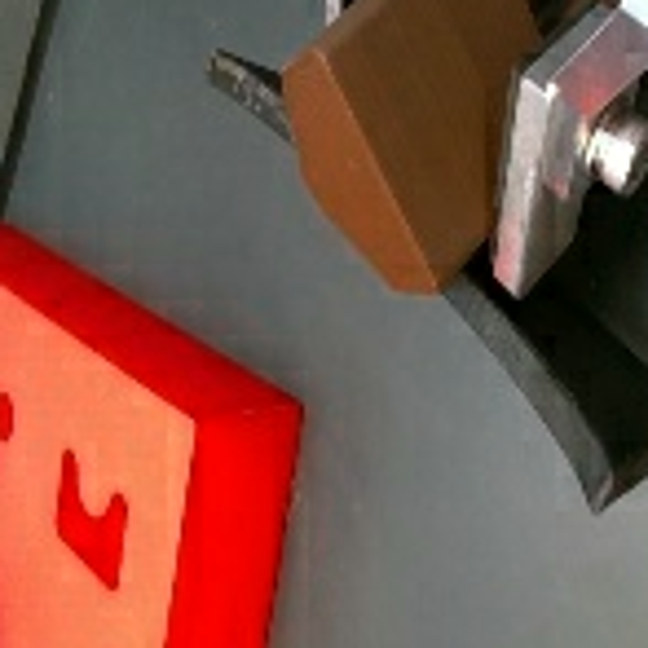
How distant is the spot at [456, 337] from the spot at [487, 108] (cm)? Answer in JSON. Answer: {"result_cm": 9.1}
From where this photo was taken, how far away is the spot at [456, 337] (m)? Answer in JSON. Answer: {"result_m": 0.213}
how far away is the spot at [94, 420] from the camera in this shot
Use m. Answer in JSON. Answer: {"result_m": 0.252}
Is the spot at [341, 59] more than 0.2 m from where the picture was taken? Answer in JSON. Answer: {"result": false}
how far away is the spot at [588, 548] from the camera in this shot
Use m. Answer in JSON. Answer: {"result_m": 0.186}
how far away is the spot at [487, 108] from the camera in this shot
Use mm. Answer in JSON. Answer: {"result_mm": 129}
